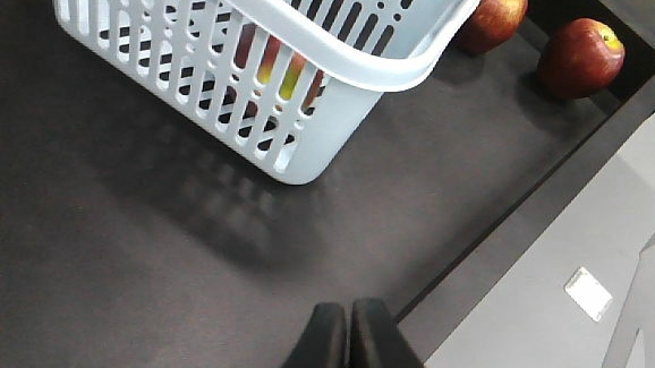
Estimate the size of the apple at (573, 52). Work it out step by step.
Actual size ≈ 7.5 cm
Opposite edges: (557, 32), (602, 88)
Size in pixels = √((602 − 557)² + (88 − 32)²) = 72 px
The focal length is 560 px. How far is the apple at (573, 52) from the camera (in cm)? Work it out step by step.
Depth = focal length × actual size / size in pixels = 560 × 7.5 / 72 = 58.3 cm
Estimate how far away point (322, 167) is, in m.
0.395
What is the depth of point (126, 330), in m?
0.310
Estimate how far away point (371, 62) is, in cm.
28.5
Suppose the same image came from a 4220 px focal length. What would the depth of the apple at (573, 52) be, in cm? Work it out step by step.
Depth = focal length × actual size / size in pixels = 4220 × 7.5 / 72 = 439.6 cm
